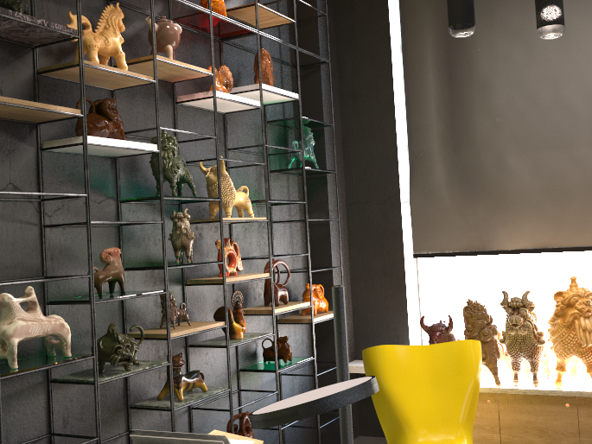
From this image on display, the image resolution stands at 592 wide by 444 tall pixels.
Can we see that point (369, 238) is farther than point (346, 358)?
Yes

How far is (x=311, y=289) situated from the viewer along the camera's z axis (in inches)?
196

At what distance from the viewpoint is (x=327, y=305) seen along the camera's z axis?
530cm

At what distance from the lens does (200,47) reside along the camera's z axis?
14.7 ft

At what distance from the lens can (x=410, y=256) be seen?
563 cm

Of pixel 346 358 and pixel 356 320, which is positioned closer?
pixel 346 358

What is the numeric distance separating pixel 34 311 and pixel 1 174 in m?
0.59

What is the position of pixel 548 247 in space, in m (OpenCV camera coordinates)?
(1.67, 0.17, 5.06)

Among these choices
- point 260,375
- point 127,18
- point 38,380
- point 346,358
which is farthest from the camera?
point 260,375

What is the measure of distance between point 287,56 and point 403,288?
187 centimetres

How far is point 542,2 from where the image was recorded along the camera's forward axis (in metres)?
3.44

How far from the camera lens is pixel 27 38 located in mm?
3229

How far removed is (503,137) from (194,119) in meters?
2.14

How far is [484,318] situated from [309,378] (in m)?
1.44

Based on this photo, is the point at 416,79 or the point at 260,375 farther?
the point at 416,79

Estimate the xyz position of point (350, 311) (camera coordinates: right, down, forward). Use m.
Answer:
(0.41, 0.66, 5.69)

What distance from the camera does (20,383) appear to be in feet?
10.5

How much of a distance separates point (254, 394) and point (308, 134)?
1.79 m

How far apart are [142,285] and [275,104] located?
1730mm

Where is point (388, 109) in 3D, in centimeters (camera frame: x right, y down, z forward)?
(68, -83, 557)

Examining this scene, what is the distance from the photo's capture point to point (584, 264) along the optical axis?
5.21 meters

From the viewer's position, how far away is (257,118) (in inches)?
198

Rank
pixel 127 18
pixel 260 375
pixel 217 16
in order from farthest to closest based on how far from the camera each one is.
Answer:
pixel 260 375 → pixel 217 16 → pixel 127 18
